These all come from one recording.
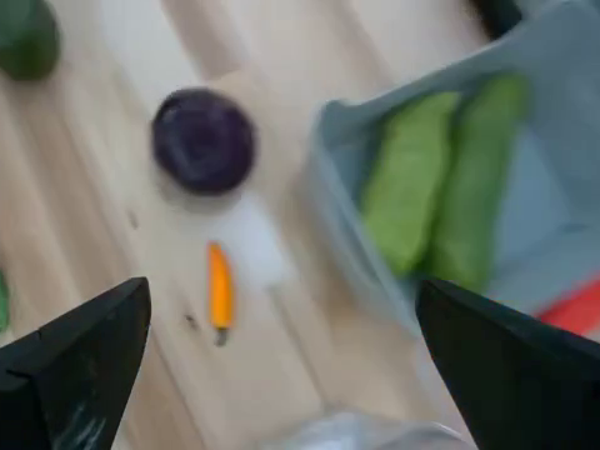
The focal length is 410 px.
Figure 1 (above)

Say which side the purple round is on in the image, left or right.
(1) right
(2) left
(2)

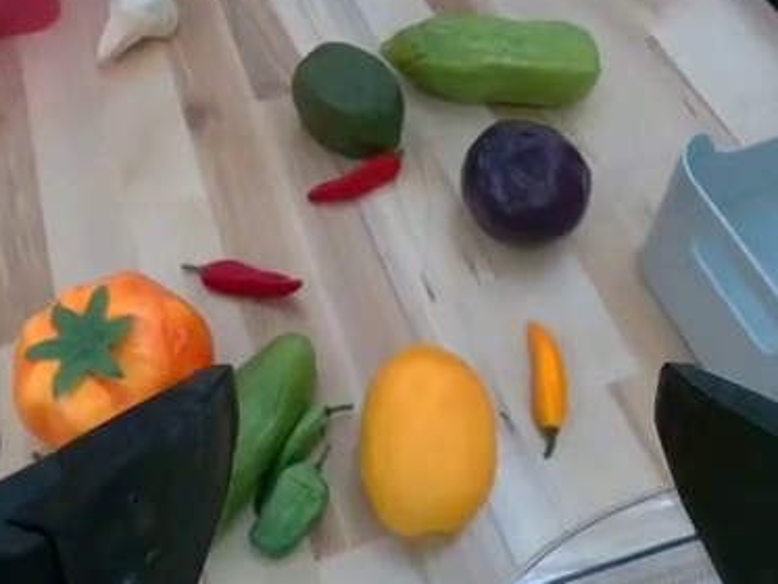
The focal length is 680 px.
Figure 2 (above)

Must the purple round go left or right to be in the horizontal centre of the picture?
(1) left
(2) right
(1)

